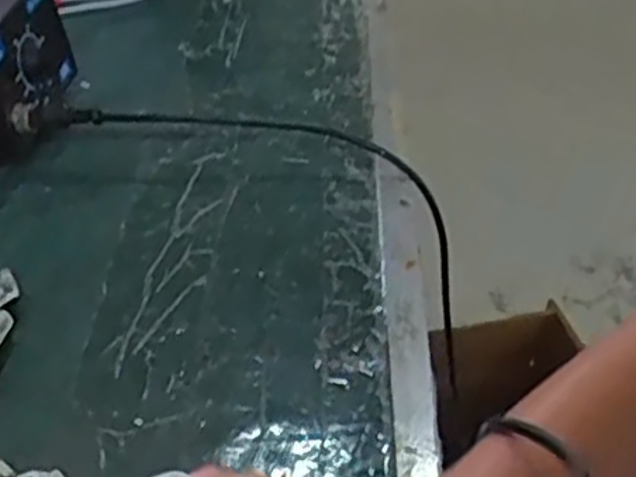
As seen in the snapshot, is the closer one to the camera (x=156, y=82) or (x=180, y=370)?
(x=180, y=370)

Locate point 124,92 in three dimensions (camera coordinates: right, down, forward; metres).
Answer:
(-0.148, -0.112, 0.650)

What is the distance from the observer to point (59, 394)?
0.420 metres

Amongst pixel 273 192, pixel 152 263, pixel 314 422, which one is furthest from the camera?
pixel 273 192

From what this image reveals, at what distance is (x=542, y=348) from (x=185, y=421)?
0.742m

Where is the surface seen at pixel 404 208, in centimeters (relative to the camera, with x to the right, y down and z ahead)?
(5.2, -1.8, 52.2)

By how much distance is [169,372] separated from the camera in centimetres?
43.3

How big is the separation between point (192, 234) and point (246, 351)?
3.98 inches

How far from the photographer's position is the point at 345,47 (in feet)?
2.194

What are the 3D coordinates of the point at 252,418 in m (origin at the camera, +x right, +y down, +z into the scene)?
(-0.031, 0.086, 0.408)

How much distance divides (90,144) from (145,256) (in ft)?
0.438

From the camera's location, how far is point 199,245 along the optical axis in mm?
502

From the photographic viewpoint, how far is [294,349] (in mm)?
439

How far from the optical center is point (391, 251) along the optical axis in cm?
49.0

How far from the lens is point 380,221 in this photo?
19.97 inches

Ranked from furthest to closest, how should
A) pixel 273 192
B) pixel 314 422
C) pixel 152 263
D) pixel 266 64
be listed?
pixel 266 64 > pixel 273 192 > pixel 152 263 > pixel 314 422

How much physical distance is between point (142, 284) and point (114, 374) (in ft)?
0.203

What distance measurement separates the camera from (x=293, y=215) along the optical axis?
20.37 inches

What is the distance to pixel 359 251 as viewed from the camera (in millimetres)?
489

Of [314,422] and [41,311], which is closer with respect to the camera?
[314,422]

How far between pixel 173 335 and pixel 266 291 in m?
0.057

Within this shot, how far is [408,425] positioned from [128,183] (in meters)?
0.253

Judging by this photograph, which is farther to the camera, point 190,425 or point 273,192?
point 273,192
